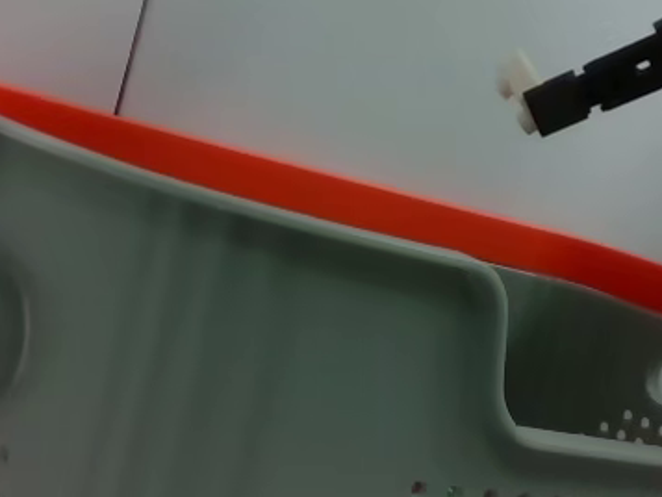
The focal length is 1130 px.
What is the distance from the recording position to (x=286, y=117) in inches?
20.30

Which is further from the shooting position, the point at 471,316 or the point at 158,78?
the point at 158,78

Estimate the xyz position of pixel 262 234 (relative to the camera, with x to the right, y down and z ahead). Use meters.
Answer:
(-0.014, -0.003, 0.226)

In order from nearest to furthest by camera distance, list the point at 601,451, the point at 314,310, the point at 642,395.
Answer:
the point at 314,310, the point at 601,451, the point at 642,395

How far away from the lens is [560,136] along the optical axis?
59.5cm

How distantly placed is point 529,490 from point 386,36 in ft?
0.996

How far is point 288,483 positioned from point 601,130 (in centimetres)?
41.4

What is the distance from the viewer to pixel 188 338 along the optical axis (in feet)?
0.760

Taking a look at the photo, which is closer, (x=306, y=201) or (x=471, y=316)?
(x=471, y=316)

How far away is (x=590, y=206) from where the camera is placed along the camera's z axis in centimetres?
61.8

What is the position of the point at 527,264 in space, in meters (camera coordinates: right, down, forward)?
(0.101, 0.008, 0.583)

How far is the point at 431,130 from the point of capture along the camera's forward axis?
556mm

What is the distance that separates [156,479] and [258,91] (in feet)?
0.967

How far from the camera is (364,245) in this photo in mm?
230

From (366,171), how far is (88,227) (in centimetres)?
30.3

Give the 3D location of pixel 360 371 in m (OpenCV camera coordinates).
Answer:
(0.006, 0.026, 0.242)

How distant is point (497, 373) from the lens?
0.827ft

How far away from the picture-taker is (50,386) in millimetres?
261

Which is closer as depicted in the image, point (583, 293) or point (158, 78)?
point (158, 78)

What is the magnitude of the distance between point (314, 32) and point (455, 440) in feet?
0.962

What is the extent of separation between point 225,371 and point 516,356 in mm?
376

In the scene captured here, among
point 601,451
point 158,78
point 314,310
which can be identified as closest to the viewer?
point 314,310

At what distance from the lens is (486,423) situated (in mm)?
258
